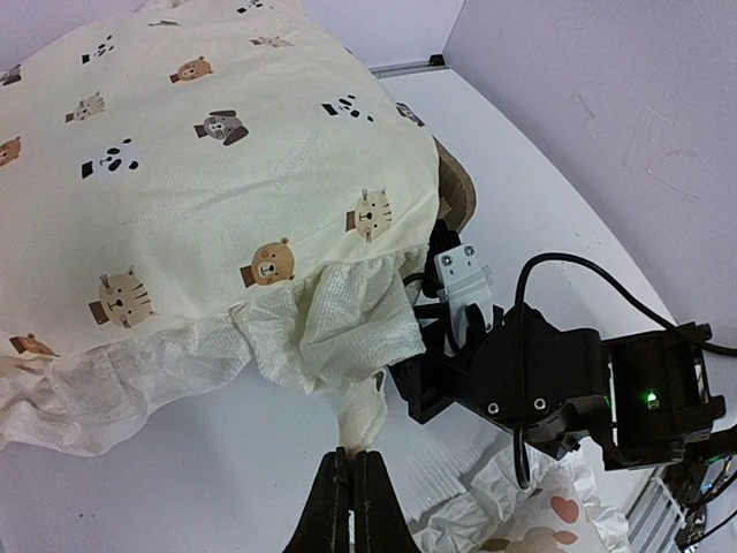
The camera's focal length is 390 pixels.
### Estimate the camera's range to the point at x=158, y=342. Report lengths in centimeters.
Depth: 19.3 centimeters.

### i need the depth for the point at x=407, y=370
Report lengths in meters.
Somewhere near 0.274 meters.

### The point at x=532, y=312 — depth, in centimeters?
It's 21.0 centimeters away.

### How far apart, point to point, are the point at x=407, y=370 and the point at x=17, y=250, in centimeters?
Around 25.7 centimeters, point to point.

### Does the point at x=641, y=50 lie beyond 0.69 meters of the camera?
no

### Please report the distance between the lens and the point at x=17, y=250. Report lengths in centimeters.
I'd estimate 14.6 centimeters.

